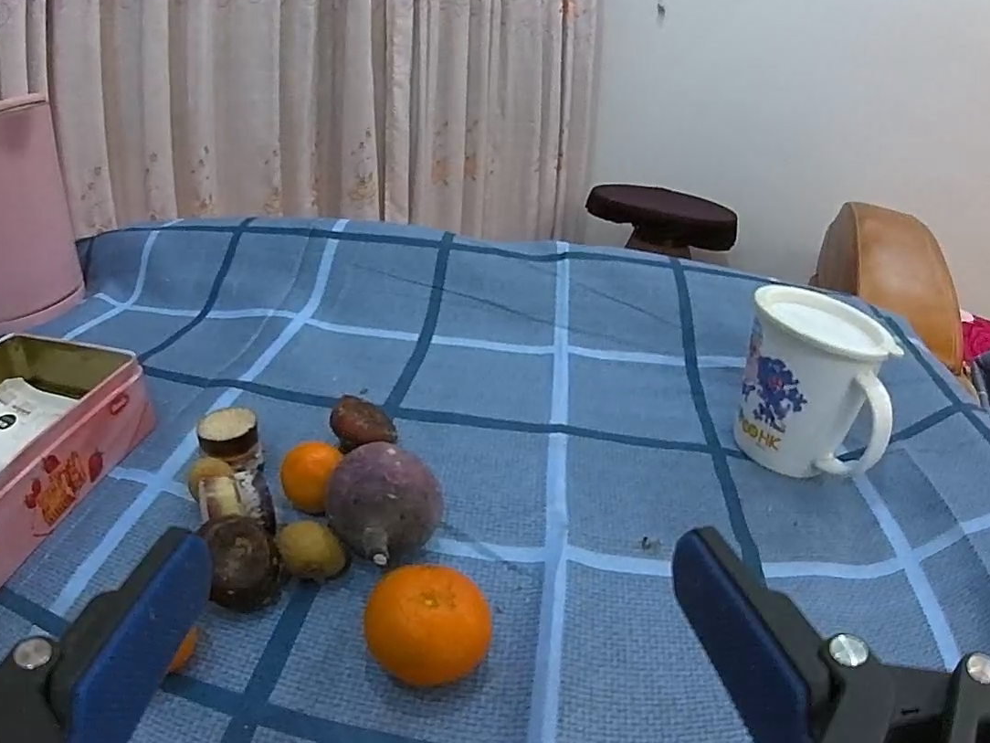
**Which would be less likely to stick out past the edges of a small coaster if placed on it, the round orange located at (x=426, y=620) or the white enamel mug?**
The round orange

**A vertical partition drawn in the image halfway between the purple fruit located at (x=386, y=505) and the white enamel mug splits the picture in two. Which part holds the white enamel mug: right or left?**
Right

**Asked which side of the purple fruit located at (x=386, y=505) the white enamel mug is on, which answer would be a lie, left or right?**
Left

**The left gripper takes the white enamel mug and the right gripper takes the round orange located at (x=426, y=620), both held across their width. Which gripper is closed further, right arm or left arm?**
Right arm

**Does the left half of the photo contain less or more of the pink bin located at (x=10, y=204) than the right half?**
More

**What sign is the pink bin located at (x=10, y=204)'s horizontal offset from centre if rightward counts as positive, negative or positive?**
Negative

